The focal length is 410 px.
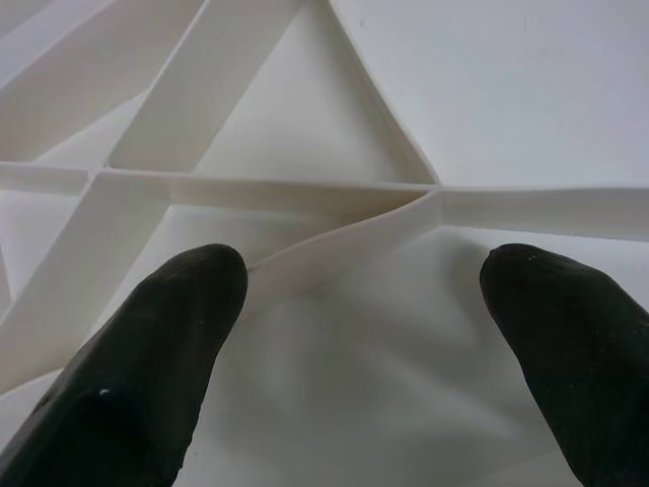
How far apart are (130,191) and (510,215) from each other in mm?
114

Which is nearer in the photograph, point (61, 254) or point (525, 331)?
point (525, 331)

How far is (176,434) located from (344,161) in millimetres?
84

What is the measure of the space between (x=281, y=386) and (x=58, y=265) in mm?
78

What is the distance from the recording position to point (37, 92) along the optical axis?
0.156 m

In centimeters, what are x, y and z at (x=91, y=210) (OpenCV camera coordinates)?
(-7.4, -1.0, 12.8)

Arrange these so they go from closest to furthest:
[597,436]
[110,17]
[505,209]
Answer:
[597,436]
[505,209]
[110,17]

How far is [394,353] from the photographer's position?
108 millimetres

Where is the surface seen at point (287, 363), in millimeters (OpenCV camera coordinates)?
(-11, 33, 112)

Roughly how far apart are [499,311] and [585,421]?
30 mm

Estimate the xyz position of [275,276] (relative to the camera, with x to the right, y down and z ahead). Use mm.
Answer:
(-15, 9, 115)

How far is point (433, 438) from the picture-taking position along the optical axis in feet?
0.327

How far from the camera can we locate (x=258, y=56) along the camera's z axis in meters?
0.144

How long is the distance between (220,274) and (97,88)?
115 millimetres

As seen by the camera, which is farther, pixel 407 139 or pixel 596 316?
pixel 407 139

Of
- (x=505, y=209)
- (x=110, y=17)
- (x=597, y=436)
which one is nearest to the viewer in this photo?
(x=597, y=436)

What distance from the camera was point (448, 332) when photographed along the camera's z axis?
0.106m

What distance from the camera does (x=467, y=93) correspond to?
0.376ft

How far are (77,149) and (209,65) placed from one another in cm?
6.4

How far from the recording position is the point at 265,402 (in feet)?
0.354

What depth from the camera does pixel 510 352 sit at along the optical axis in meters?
0.100

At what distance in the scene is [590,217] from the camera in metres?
0.100

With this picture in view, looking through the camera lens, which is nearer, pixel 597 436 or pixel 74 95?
pixel 597 436
